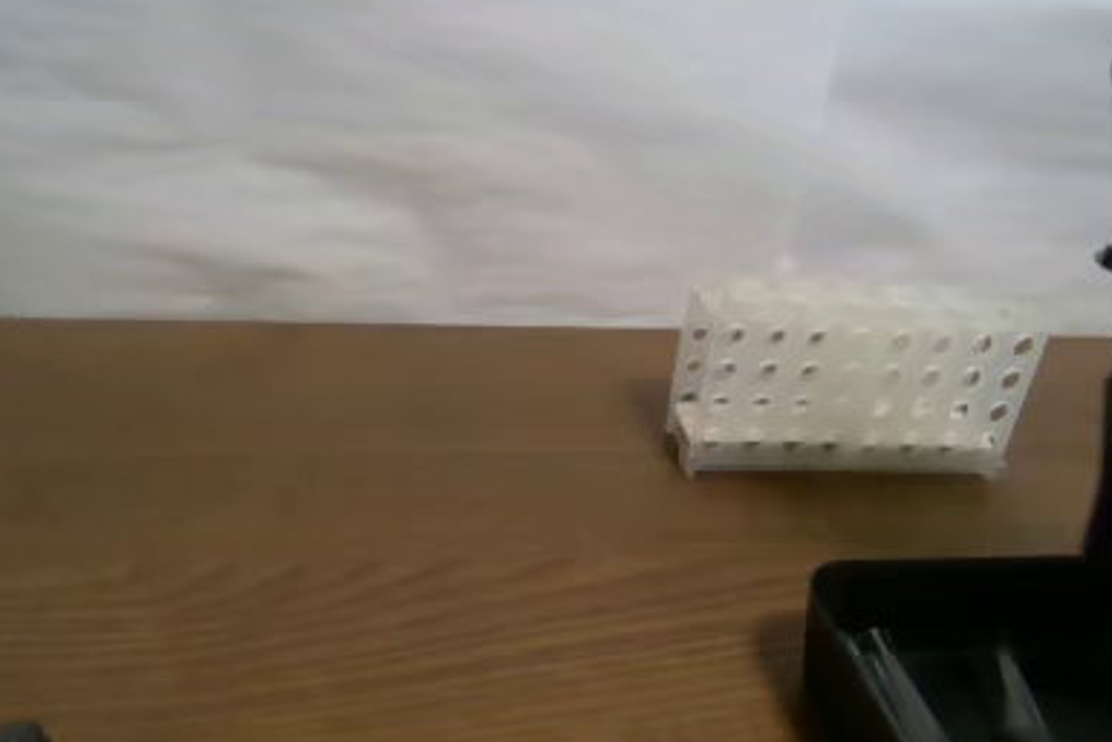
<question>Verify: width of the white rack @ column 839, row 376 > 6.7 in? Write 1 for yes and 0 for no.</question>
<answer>0</answer>
